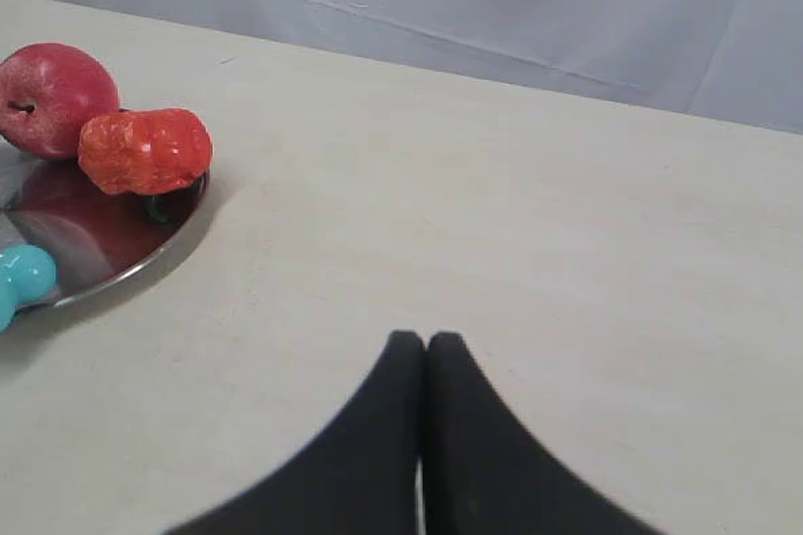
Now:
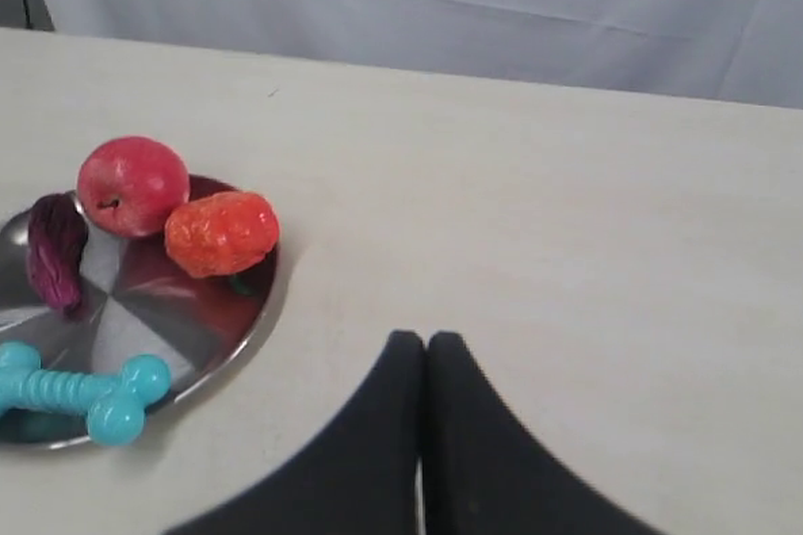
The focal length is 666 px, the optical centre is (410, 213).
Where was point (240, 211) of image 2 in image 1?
[170, 119]
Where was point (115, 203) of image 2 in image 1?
[30, 109]
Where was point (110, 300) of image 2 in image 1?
[2, 215]
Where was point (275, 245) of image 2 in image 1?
[204, 175]
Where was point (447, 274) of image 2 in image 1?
[392, 225]
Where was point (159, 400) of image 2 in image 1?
[37, 300]
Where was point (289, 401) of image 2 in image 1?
[194, 325]
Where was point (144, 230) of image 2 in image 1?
[57, 148]
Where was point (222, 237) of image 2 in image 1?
[145, 145]
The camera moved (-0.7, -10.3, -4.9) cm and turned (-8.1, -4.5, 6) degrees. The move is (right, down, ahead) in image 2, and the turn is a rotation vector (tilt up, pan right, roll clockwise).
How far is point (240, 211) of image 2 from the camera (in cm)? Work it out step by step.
Same point in image 1: (170, 119)
Lens distortion: small
Without the rotation = (170, 119) rotated by (8.1, 4.5, -6) degrees = (209, 48)
Parallax in y = 48 - 211 = -163 px
Pixels from centre = 48 - 213 = -165 px
Depth = (focal length × move down - pixels from centre × move ahead) / parallax = (666 × (-10.3) - (-165) × (-4.9)) / (-163) = (-6859.8 - 808.5) / (-163) = -7668.3 / (-163) = 47.0 cm
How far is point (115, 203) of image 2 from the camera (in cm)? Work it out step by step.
Same point in image 1: (30, 109)
Lens distortion: small
Without the rotation = (30, 109) rotated by (8.1, 4.5, -6) degrees = (74, 54)
Parallax in y = 54 - 203 = -149 px
Pixels from centre = 54 - 213 = -159 px
Depth = (focal length × move down - pixels from centre × move ahead) / parallax = (666 × (-10.3) - (-159) × (-4.9)) / (-149) = (-6859.8 - 779.1) / (-149) = -7638.9 / (-149) = 51.3 cm
